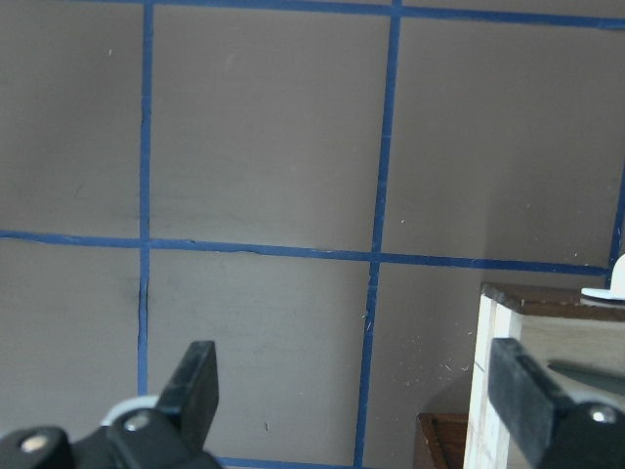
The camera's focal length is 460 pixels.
Report the depth value at pixel 168,58. Use cm. Answer in JSON. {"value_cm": 44.6}
In terms of distance to the camera, which is greater: pixel 582,416 or pixel 99,241? Answer in JSON. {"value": "pixel 99,241"}
I need the actual distance from pixel 576,107 to pixel 332,355, not the on-screen one. Use cm. Answer in JSON. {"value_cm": 34.6}
Pixel 582,416 to pixel 99,241, how far (cm)? Answer in JSON. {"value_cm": 47.4}
In this picture, how far from the camera is pixel 332,355 (cm)? Answer in JSON. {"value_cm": 48.2}
How far away from the viewer does pixel 576,107 sit (cm)? Answer in JSON. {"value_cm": 44.3}
Pixel 327,75 — depth (cm)? Answer in JSON. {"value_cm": 44.5}
camera to pixel 318,325 distance pls
Use cm. Answer in JSON. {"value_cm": 47.8}
